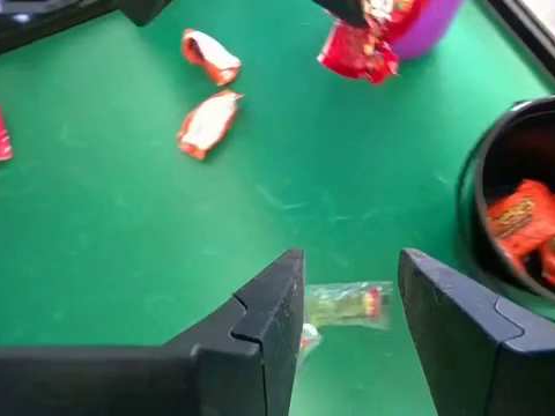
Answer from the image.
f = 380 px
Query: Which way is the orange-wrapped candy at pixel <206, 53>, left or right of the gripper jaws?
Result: From what I can see, left.
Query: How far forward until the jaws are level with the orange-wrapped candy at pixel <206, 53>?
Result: It's 329 mm.
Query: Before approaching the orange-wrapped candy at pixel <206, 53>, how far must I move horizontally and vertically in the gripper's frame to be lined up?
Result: It's 138 mm left and 66 mm up.
